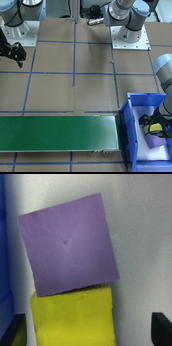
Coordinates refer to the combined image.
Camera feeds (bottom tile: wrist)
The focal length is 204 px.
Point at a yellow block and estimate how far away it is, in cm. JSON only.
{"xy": [74, 319], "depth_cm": 14.5}
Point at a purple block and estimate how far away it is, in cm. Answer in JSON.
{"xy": [68, 249], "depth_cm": 14.0}
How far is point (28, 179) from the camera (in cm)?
19.4
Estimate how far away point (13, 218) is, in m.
0.20
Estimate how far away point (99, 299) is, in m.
0.14
